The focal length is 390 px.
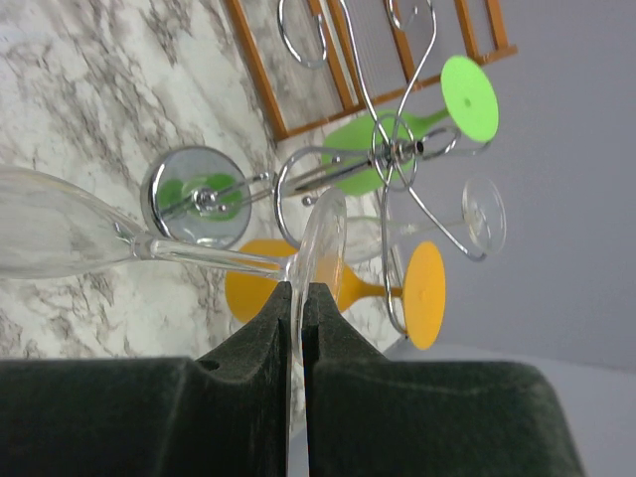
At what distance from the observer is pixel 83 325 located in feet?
1.386

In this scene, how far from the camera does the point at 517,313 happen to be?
683 mm

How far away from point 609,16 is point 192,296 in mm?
629

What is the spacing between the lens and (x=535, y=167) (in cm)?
58.9

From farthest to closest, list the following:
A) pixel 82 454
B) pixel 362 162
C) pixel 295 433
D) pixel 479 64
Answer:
pixel 479 64
pixel 362 162
pixel 295 433
pixel 82 454

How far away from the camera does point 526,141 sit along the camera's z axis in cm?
58.5

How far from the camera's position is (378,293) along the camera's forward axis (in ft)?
0.968

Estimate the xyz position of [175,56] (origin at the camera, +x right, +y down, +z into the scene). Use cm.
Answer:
(-18.8, -24.0, 50.6)

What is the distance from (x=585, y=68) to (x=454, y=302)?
443 mm

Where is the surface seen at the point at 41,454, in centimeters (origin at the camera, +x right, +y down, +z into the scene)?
(-2.1, 1.6, 3.0)

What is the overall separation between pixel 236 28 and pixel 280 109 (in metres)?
0.130

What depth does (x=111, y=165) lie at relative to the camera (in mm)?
449

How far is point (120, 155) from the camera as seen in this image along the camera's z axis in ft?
1.497

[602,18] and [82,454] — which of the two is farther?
[602,18]

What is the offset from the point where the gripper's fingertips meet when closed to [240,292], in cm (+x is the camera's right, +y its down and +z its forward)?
(-6.0, 2.6, 18.2)

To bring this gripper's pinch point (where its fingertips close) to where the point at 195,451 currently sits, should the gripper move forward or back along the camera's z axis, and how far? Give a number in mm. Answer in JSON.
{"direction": "back", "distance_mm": 115}

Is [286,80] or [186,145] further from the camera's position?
[286,80]

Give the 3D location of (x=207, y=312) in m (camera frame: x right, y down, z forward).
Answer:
(-0.150, 0.096, 0.520)

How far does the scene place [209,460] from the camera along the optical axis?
39 millimetres

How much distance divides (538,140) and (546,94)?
2.52 inches

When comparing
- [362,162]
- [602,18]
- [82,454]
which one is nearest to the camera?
[82,454]

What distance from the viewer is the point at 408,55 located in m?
0.579

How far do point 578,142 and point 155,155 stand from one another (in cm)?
56.9

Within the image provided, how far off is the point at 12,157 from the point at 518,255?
0.701 metres

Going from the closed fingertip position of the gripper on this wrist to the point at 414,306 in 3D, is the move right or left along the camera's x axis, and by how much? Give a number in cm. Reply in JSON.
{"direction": "right", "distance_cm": 7.1}

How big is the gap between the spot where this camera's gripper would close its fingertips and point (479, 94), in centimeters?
27.8

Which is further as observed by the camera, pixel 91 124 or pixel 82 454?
pixel 91 124
